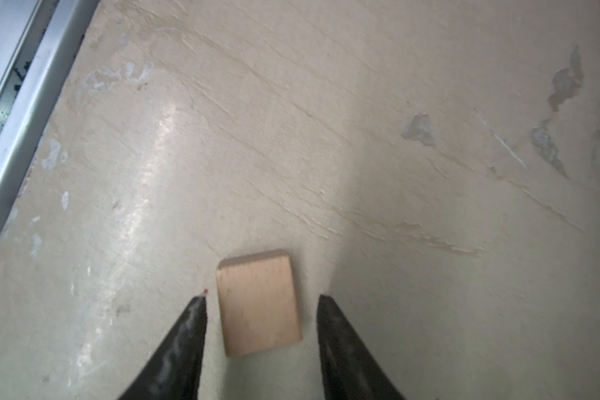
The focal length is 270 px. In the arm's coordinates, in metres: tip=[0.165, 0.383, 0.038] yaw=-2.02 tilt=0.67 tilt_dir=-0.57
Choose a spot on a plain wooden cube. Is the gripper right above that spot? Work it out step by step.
Plain wooden cube: at (264, 300)
Spot straight below the gripper: (259, 316)
Offset right in the image ≈ 0.001 m
Offset up in the image ≈ 0.006 m
Image right, in the arm's axes = (cos(yaw), sin(yaw)) = (cos(-2.02), sin(-2.02)) = (-0.434, -0.901)
Image up, in the arm's axes = (-sin(yaw), cos(yaw)) = (0.901, -0.434)
Move = offset right * image right + offset up * image up = 0.001 * (-0.434, -0.901) + 0.006 * (0.901, -0.434) = (0.005, -0.004) m
New position = tip + move = (0.165, 0.383) + (0.005, -0.004) = (0.170, 0.379) m
Distance to move = sqrt(0.005^2 + (-0.004)^2) = 0.006 m
Lined up (within 0.02 m)? 0.006 < 0.02, so yes
